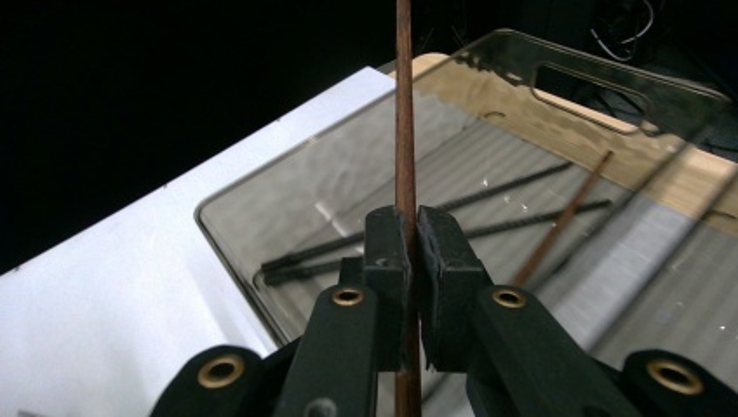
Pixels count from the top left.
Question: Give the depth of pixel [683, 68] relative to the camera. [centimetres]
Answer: Approx. 128.2 centimetres.

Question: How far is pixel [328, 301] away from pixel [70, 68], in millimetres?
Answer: Approx. 408 millimetres.

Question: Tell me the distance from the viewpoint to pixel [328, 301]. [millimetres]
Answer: Approx. 67 millimetres.

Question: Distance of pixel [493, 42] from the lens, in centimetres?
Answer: Approx. 29.3 centimetres.

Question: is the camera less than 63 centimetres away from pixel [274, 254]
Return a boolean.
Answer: True

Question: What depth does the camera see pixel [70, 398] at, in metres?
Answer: Approx. 0.228 metres.

